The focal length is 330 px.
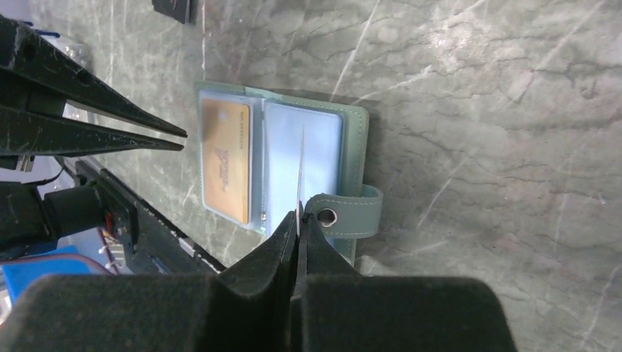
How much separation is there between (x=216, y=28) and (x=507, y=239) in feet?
0.73

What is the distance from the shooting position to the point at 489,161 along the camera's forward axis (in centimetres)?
13.6

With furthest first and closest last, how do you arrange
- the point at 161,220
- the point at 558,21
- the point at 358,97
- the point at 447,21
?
the point at 161,220 > the point at 358,97 > the point at 447,21 > the point at 558,21

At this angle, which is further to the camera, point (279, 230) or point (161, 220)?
point (161, 220)

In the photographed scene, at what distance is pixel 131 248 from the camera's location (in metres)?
0.44

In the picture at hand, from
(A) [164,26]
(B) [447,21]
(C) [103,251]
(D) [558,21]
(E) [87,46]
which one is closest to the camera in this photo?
(D) [558,21]

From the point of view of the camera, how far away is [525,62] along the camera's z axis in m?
0.12

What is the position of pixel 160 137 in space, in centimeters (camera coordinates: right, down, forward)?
(-14.8, -3.8, 32.5)

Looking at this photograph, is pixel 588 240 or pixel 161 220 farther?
pixel 161 220

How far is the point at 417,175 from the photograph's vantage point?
0.16 meters

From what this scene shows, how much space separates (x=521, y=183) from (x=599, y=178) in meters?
0.02

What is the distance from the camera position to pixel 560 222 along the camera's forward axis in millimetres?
124

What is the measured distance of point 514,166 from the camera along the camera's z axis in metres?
0.13

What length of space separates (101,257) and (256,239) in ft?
1.45

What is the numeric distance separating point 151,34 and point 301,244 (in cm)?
28.2

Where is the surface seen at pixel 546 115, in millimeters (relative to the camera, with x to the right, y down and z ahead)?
(87, -22, 120)

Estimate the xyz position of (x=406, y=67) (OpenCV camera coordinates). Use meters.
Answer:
(0.044, -0.050, 0.151)

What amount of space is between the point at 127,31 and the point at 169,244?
22.5 cm

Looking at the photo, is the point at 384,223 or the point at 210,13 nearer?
the point at 384,223

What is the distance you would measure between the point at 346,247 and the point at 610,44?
138mm

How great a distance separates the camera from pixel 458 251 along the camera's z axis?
0.15 metres

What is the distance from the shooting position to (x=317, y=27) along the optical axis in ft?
0.58

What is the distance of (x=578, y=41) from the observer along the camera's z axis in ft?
0.36
